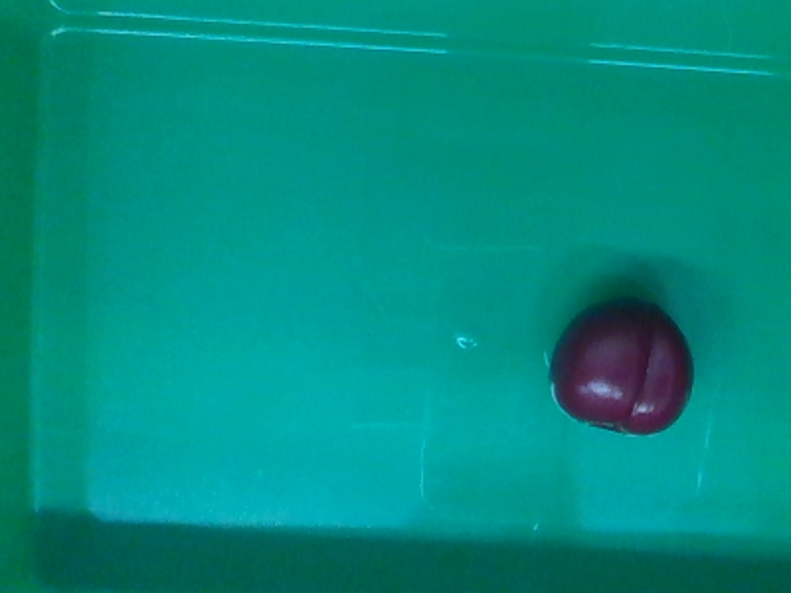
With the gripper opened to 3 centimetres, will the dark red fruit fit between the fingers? No.
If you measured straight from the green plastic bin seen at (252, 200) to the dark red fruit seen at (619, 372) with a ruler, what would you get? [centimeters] I get 15.9 centimetres.
